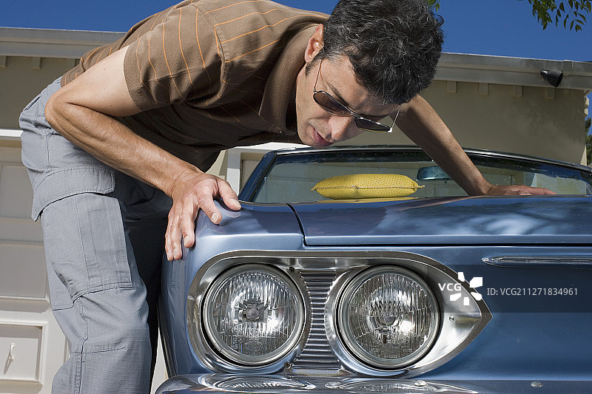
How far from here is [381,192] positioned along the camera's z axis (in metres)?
1.65

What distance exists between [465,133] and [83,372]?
5.59 m

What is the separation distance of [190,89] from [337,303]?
0.74 meters

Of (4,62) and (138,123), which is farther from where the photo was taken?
(4,62)

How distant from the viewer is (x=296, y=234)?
1.09m

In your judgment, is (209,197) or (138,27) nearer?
(209,197)

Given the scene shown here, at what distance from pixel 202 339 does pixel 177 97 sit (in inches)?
27.0

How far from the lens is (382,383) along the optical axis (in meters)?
1.03

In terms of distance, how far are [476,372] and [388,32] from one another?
0.82 metres

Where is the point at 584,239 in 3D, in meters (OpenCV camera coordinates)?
(0.55, 0.08, 1.03)

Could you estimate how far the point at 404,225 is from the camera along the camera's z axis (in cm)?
111

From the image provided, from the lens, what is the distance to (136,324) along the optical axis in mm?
1267

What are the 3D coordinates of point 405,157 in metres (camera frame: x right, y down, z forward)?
(0.58, -0.21, 2.81)

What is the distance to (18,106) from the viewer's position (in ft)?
19.1

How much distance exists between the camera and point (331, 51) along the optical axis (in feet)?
4.63

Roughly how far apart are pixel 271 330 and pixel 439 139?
1.16 metres

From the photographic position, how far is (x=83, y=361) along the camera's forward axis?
125 centimetres

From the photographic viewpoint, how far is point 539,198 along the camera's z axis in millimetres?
1266

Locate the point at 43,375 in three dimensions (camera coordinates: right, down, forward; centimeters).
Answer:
(-262, 185, 556)

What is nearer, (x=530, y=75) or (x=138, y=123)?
(x=138, y=123)

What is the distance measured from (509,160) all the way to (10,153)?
5262 mm

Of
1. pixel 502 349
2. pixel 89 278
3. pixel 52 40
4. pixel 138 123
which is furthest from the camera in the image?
pixel 52 40

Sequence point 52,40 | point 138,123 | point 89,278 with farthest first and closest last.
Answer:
1. point 52,40
2. point 138,123
3. point 89,278
